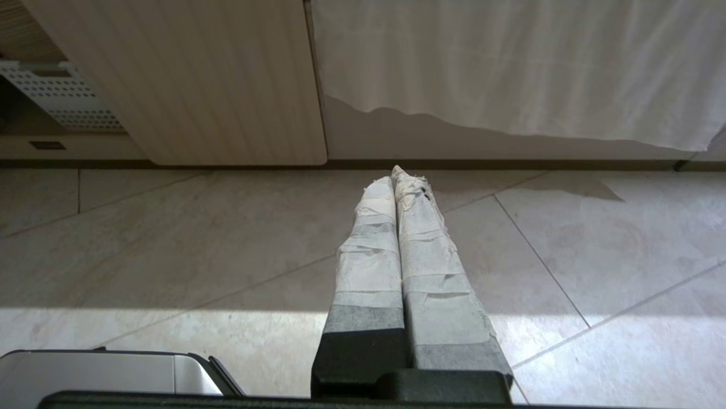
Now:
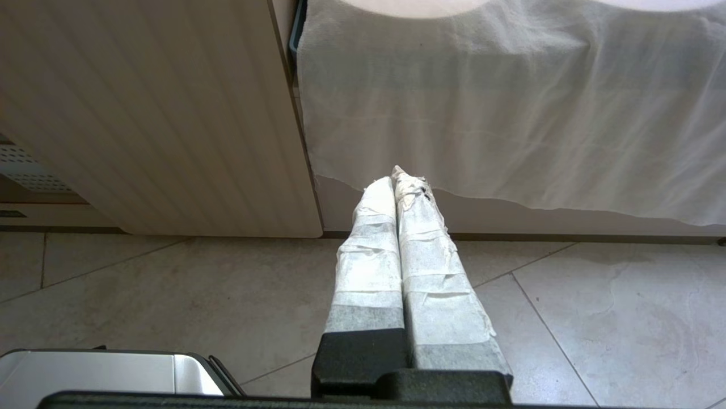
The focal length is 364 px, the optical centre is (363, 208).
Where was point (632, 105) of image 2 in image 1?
[581, 17]
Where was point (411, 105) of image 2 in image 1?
[402, 19]
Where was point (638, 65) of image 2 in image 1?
out of view
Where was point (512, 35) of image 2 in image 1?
out of view
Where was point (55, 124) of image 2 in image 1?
[106, 42]
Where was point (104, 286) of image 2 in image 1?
[133, 210]
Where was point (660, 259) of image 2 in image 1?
[624, 182]
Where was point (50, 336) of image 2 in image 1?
[89, 250]
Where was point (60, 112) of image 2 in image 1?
[113, 28]
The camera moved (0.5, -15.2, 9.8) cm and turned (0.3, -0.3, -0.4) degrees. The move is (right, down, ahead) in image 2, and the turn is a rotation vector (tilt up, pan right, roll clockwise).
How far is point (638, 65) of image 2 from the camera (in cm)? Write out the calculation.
Same point in image 1: out of view, so can't triangulate
Estimated depth ≈ 39.0 cm
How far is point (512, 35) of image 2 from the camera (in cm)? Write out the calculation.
Same point in image 1: out of view, so can't triangulate
Estimated depth ≈ 38.3 cm
